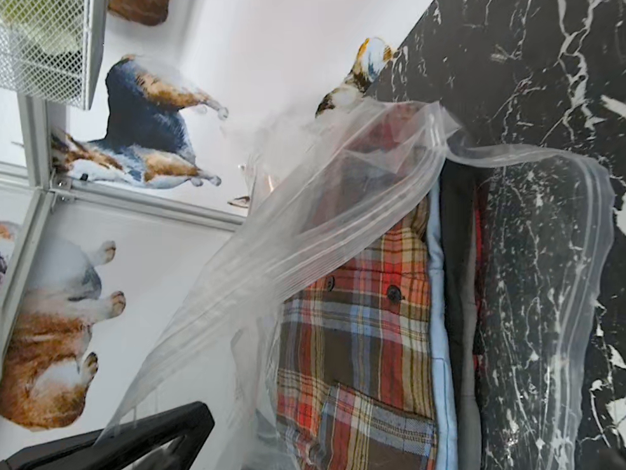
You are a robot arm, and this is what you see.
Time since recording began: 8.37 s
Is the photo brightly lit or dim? Brightly lit
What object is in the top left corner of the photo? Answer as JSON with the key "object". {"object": "mesh basket"}
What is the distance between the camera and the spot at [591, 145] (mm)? approximately 260 millimetres
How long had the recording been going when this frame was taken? 8.37 s
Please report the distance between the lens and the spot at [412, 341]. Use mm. approximately 296 millimetres
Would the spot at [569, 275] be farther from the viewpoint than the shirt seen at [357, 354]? nope
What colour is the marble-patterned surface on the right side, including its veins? Black with white veins
